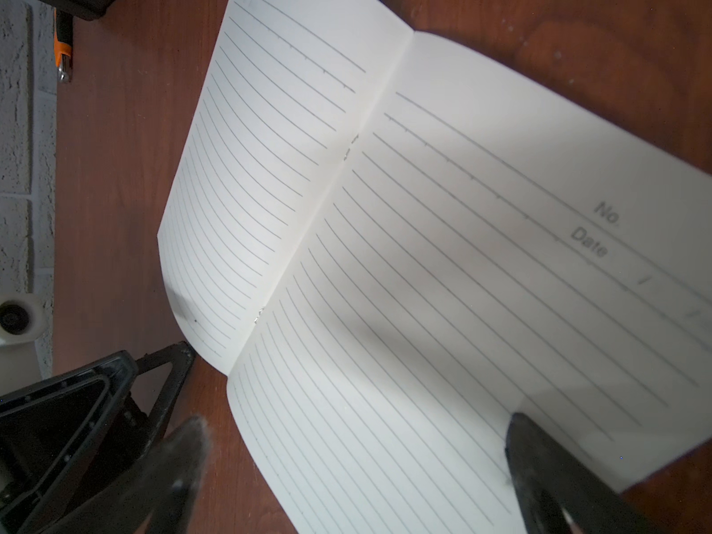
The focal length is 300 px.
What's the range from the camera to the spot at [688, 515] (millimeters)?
76 millimeters
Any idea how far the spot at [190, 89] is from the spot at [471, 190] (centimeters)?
21.0 centimeters
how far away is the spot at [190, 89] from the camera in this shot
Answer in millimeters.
209 millimeters
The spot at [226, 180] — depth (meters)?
0.171 meters
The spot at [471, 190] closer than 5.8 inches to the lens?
yes
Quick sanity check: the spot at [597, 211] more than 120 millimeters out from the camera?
no
